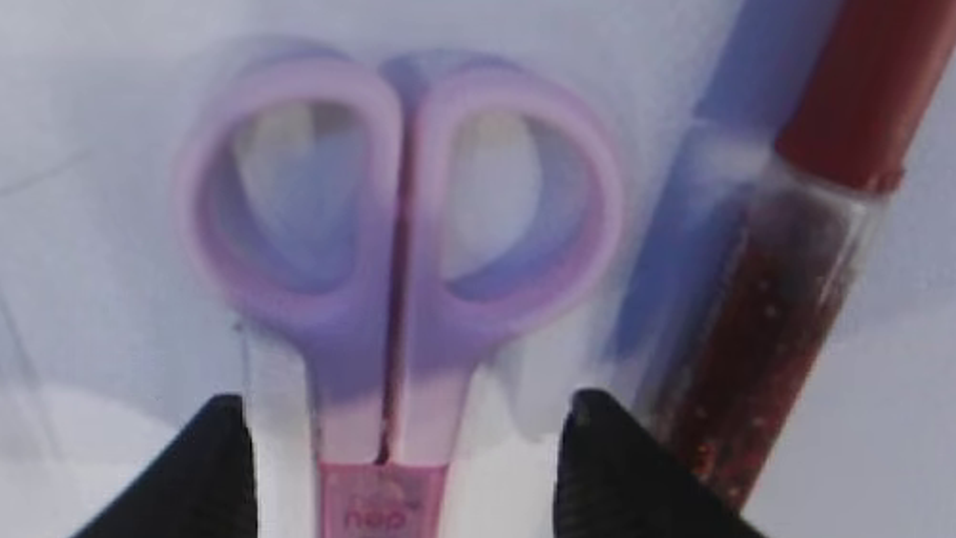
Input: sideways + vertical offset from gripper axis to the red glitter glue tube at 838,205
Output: 4.8 centimetres to the right and 3.2 centimetres up.
